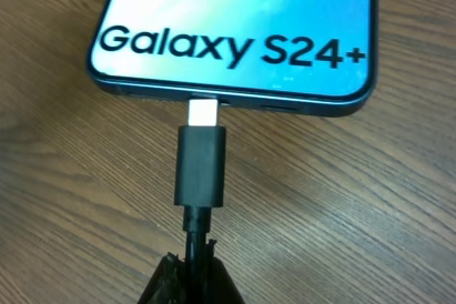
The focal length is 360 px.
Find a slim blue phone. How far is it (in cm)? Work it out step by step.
Pixel: (237, 24)
Endpoints: (98, 31), (375, 31)
Size in the image = 375 - 98 = 277 px
Real size ≈ 7.3 cm
Depth = focal length * real size / size in the image = 360 * 7.3 / 277 = 9.5 cm
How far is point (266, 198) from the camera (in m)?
0.298
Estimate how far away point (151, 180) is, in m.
0.329
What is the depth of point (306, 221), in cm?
28.5
